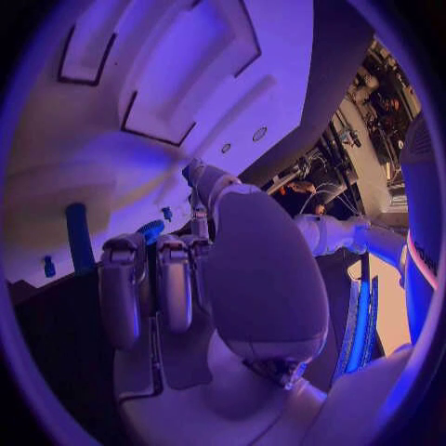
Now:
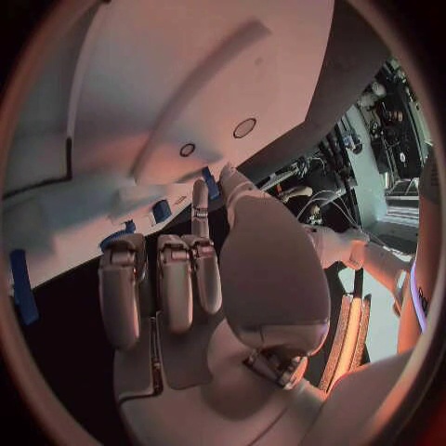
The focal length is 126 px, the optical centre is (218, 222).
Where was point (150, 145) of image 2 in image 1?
[206, 142]
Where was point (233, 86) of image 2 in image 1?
[256, 110]
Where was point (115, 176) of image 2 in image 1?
[176, 162]
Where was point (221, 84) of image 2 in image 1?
[251, 109]
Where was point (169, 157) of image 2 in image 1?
[214, 152]
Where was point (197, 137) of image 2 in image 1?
[232, 140]
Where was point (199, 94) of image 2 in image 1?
[240, 114]
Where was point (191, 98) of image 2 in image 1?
[236, 116]
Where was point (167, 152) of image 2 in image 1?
[215, 148]
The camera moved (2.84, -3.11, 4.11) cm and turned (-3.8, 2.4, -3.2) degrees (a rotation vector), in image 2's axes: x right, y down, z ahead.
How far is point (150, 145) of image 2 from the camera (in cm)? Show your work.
Match in image 1: (206, 142)
Lens distortion: too large to triangulate
Depth ≈ 6.4 cm
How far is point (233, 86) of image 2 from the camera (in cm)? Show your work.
Match in image 1: (256, 110)
Lens distortion: too large to triangulate
Depth ≈ 5.2 cm
